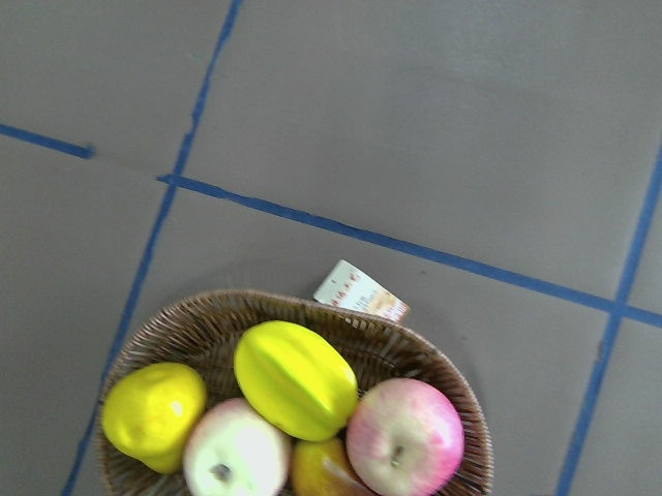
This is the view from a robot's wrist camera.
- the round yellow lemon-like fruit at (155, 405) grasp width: 3 inches.
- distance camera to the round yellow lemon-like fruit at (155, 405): 13 inches.
